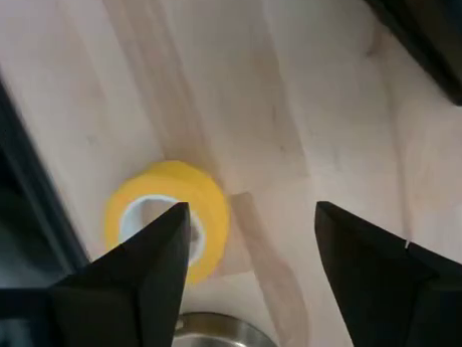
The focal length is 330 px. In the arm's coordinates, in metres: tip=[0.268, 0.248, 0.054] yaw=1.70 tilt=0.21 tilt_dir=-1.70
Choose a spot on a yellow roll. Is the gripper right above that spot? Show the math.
Yellow roll: at (174, 182)
Going straight down, the gripper lands at: (273, 168)
Error right in the picture ≈ -0.044 m
Error up in the picture ≈ -0.003 m
Picture right, in the arm's axes = (cos(yaw), sin(yaw)) = (cos(1.70), sin(1.70)) = (-0.129, 0.992)
Picture up, in the arm's axes = (-sin(yaw), cos(yaw)) = (-0.992, -0.129)
Move = error right × picture right + error up × picture up = -0.044 × (-0.129, 0.992) + (-0.003) × (-0.992, -0.129) = (0.009, -0.043) m
Goal = tip + move = (0.268, 0.248) + (0.009, -0.043) = (0.277, 0.205) m
Length of the move = √(0.009² + (-0.043)²) = 0.044 m
Lined up (within 0.02 m)? 0.044 ≥ 0.02, so no
